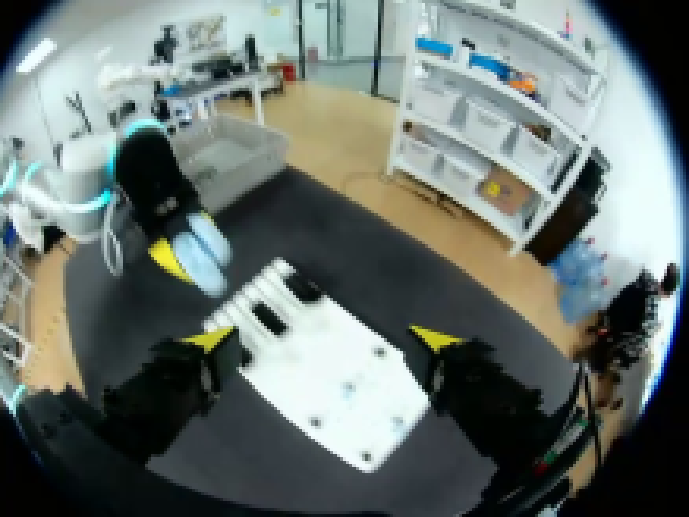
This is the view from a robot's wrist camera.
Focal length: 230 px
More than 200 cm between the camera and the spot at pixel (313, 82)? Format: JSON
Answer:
{"value": true}
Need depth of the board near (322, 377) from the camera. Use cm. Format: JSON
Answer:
{"value_cm": 25.4}
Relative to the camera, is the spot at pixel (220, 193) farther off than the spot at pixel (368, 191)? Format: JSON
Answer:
{"value": false}
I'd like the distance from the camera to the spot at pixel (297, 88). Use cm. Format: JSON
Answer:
{"value_cm": 292.8}
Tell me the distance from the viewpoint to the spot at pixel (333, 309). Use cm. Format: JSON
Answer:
{"value_cm": 30.5}
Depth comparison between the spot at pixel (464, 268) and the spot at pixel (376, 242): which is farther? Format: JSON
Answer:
{"value": "spot at pixel (464, 268)"}
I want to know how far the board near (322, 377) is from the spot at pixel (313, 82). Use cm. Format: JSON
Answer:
{"value_cm": 437.4}
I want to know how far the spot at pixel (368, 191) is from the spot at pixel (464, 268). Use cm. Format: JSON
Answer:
{"value_cm": 83.4}
